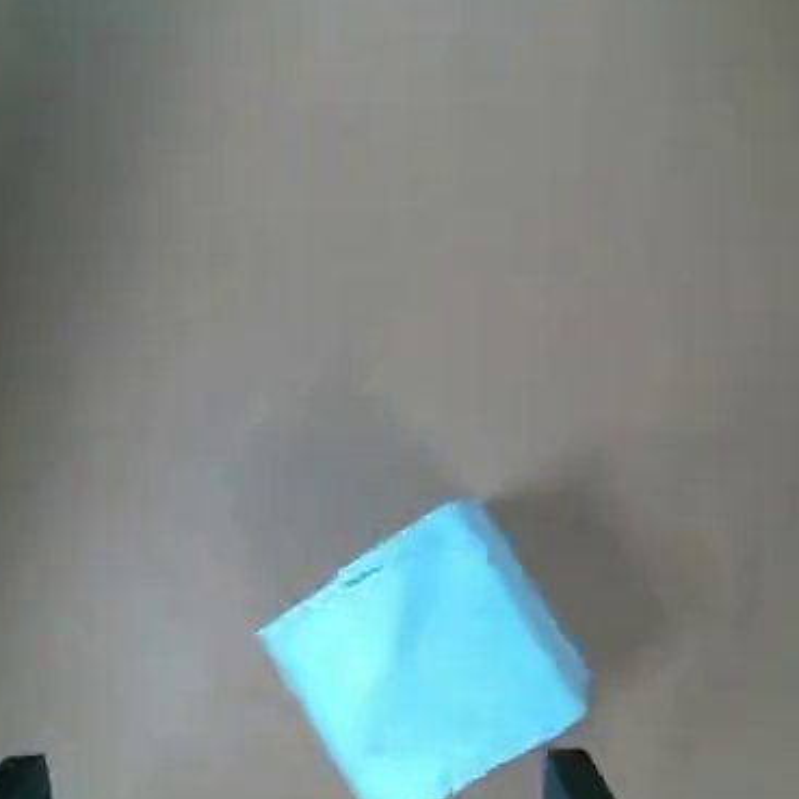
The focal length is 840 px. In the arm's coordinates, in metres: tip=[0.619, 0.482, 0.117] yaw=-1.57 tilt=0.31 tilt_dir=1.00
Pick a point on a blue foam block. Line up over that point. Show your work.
Blue foam block: pixel (429, 661)
Going straight down, the gripper lands at: (374, 695)
Error right in the picture: about 0.013 m
Error up in the picture: about 0.009 m
Picture right, in the arm's axes = (cos(yaw), sin(yaw)) = (cos(-1.57), sin(-1.57)) = (0.001, -1.000)
Picture up, in the arm's axes = (-sin(yaw), cos(yaw)) = (1.000, 0.001)
Move = error right * picture right + error up * picture up = 0.013 * (0.001, -1.000) + 0.009 * (1.000, 0.001) = (0.009, -0.013) m
Goal = tip + move = (0.619, 0.482) + (0.009, -0.013) = (0.628, 0.469) m
Length of the move = sqrt(0.009^2 + (-0.013)^2) = 0.016 m
Lined up before moving (within 0.02 m)? 0.016 < 0.02, so yes
